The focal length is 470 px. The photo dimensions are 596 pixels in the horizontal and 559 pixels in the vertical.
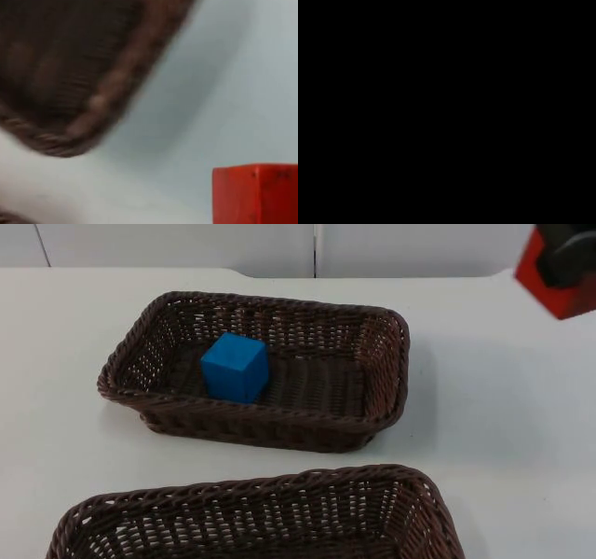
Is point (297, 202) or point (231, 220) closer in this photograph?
point (297, 202)

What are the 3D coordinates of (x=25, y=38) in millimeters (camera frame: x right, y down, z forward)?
(-97, -58, 378)

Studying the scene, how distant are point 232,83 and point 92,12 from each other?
12.9 cm

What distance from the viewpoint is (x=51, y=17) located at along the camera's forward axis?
385 mm

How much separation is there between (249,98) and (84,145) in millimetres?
156

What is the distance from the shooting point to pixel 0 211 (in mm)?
290

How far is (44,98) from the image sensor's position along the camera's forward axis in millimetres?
363

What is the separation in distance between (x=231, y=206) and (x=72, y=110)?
0.254 metres

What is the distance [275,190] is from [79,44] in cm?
30.2

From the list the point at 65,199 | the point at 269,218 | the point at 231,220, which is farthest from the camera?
the point at 65,199

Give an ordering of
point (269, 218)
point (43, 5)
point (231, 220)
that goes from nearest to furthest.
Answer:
point (269, 218), point (231, 220), point (43, 5)

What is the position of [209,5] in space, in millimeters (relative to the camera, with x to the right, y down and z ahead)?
(53, -92, 413)

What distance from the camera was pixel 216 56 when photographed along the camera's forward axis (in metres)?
0.398

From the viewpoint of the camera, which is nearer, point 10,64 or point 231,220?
point 231,220

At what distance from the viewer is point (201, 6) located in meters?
0.412

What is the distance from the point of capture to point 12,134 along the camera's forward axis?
0.963 ft

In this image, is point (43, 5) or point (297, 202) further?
point (43, 5)

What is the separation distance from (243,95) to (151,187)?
10.9cm

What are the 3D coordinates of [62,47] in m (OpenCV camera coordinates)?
(-0.068, -0.051, 0.378)

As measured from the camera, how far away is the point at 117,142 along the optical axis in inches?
14.59

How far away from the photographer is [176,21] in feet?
1.097

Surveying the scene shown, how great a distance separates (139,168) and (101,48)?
0.101m

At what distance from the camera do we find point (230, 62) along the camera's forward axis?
0.397 metres
